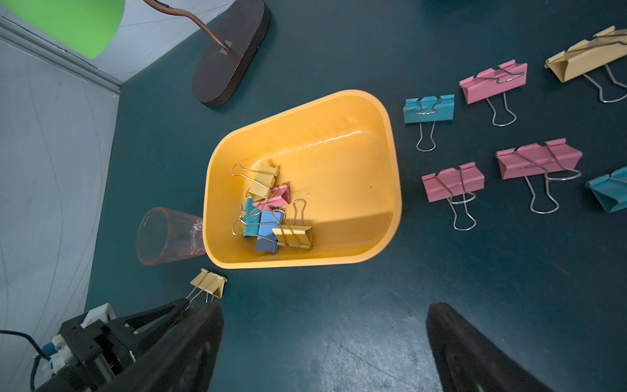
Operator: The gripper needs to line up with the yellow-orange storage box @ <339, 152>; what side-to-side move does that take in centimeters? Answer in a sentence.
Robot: The left-right offset of the yellow-orange storage box @ <339, 152> with respect to the end effector is 2.5 cm right.
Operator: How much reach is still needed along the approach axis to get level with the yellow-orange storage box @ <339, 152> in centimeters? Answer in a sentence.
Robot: The fingertips would draw even with the yellow-orange storage box @ <339, 152> after a forward move of 22.4 cm.
